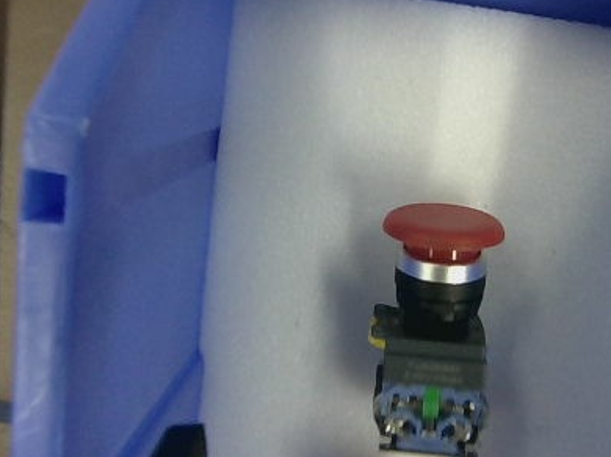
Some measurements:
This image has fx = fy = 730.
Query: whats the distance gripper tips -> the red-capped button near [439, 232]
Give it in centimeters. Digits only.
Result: 7
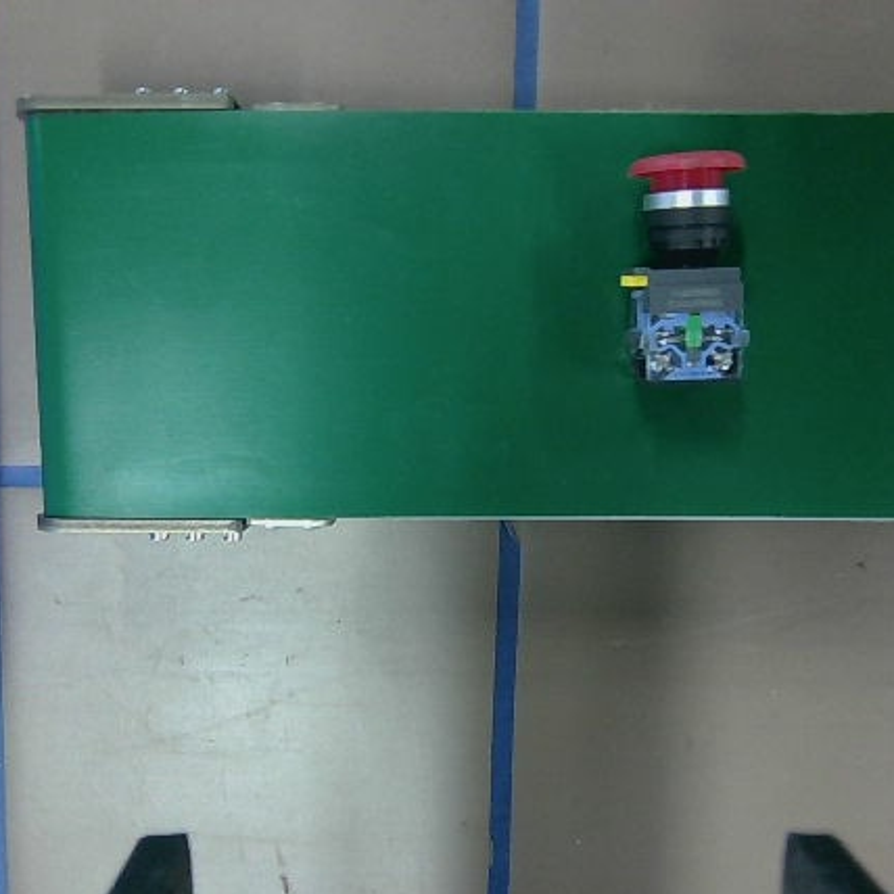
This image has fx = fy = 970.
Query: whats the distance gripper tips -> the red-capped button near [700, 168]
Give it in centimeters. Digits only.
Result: 27
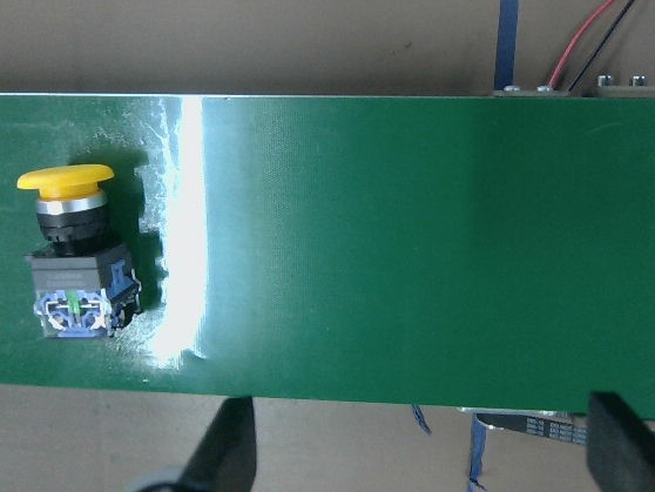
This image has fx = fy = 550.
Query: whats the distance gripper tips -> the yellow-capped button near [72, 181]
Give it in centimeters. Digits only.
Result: 19
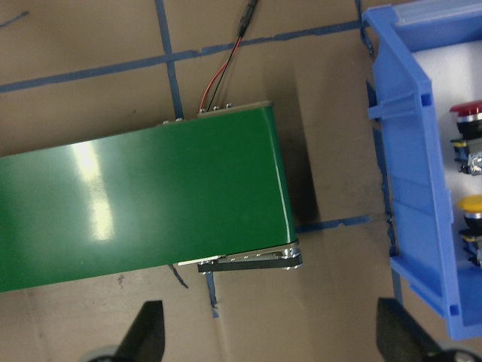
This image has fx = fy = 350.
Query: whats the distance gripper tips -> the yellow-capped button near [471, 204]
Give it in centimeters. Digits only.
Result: 33
